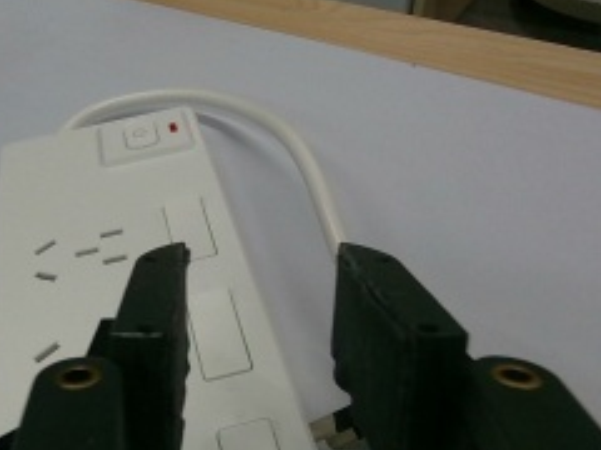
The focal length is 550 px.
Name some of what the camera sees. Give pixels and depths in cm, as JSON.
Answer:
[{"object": "strip", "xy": [61, 278], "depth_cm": 16.7}]

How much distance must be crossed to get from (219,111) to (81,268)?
132mm

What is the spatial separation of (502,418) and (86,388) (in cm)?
4.9

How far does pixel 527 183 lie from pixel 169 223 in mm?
147

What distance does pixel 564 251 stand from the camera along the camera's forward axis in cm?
21.3

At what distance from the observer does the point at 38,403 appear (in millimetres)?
60

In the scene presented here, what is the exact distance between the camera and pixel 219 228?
184mm

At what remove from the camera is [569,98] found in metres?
0.32

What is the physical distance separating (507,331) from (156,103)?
0.616 feet

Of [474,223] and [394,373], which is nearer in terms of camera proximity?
[394,373]

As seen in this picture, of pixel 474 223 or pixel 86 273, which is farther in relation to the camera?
pixel 474 223

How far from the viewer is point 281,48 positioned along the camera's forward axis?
1.056ft

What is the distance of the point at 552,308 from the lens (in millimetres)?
194

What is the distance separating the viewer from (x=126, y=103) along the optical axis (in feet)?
0.88

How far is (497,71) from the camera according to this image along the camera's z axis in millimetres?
337

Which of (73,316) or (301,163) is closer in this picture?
(73,316)

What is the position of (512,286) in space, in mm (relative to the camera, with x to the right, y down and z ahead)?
(72, 22, 200)

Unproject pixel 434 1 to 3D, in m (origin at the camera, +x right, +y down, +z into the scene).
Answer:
(0.317, -0.545, 1.419)
